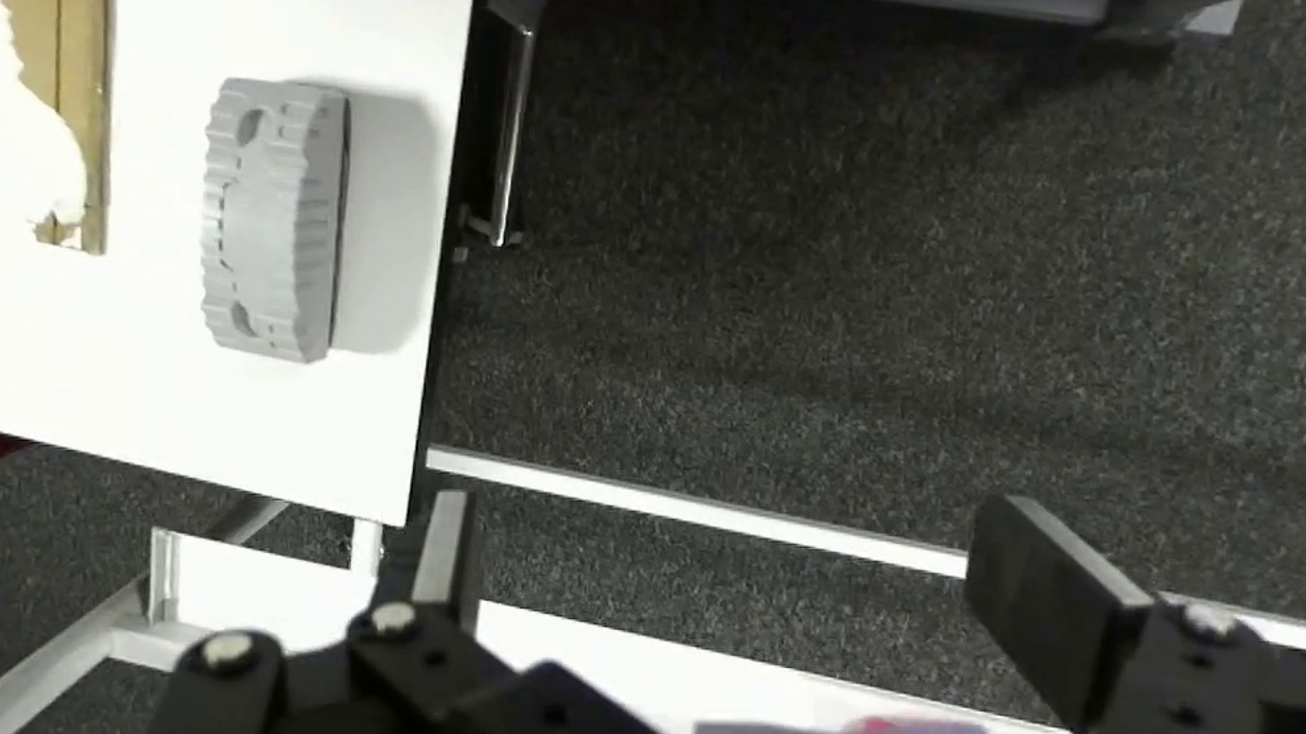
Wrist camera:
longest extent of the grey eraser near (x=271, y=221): 0.132 m
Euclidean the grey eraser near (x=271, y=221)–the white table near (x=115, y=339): 0.162 m
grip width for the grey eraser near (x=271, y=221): 0.065 m
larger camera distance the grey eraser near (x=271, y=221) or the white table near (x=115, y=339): The white table
